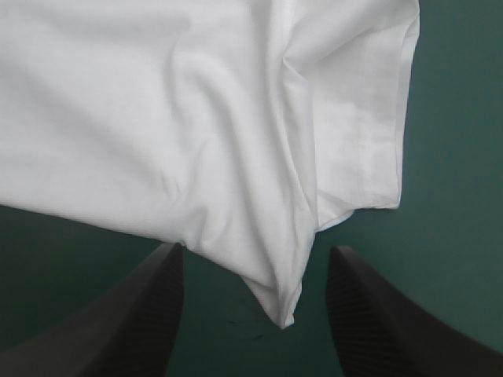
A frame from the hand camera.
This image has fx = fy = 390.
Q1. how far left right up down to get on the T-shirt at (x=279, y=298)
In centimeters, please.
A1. The offset is 1.6 centimetres to the right and 8.3 centimetres down.

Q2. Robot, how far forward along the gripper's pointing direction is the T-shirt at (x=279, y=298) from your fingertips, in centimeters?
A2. Roughly 9.0 centimetres.

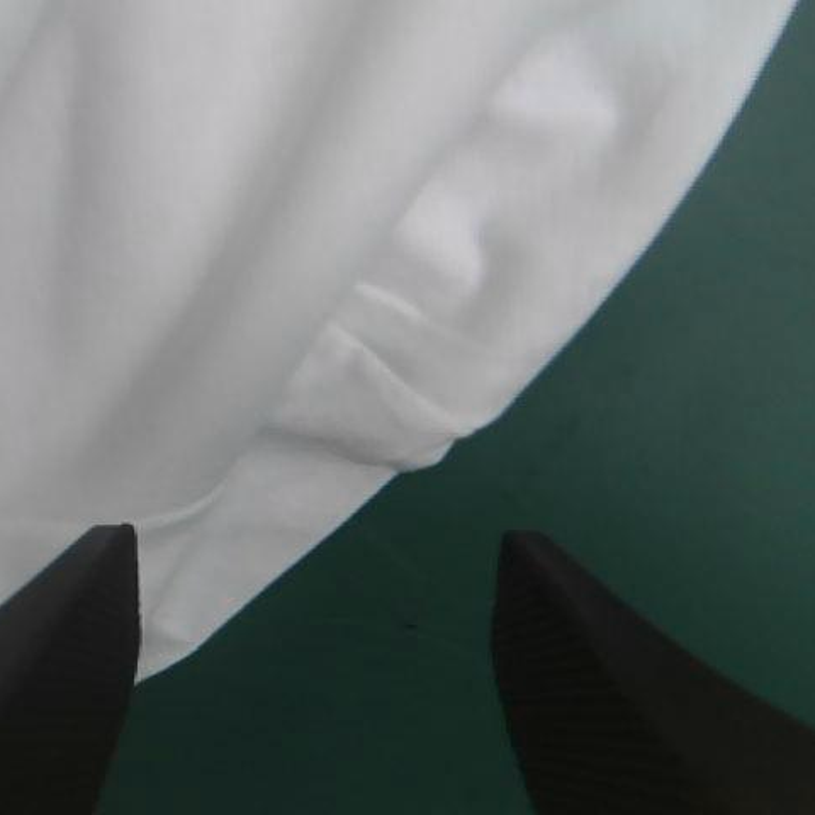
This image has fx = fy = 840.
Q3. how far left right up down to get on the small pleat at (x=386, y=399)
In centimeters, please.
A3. The offset is 1.4 centimetres to the right and 1.1 centimetres up.

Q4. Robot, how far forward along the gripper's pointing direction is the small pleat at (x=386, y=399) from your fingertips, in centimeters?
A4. Roughly 4.4 centimetres.

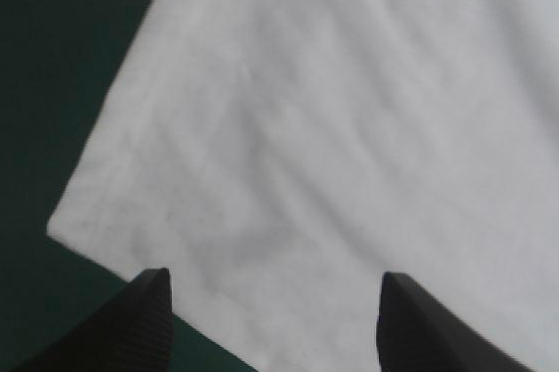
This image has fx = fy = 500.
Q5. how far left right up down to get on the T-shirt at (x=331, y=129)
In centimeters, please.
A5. The offset is 2.7 centimetres to the right and 1.3 centimetres up.

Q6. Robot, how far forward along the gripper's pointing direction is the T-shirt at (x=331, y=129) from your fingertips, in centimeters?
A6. Roughly 11.7 centimetres.

